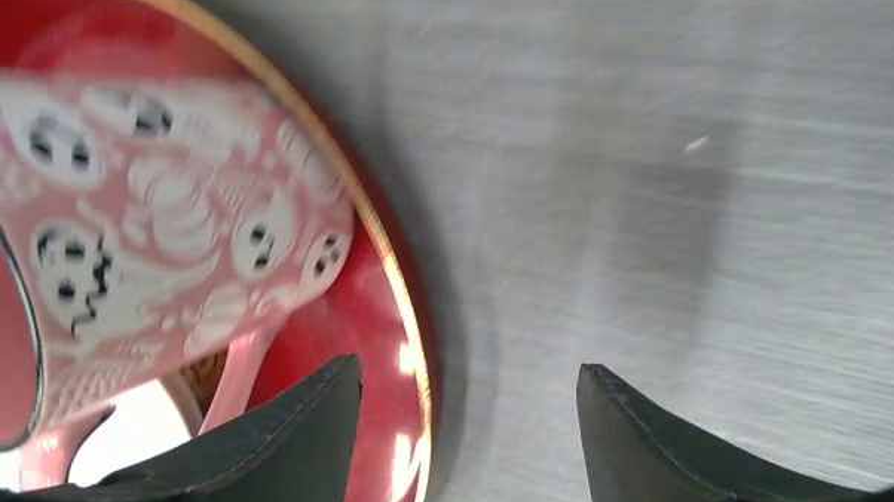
The camera depth at the pink mug is 14 centimeters.
With respect to the fingers, the pink mug is located on the left.
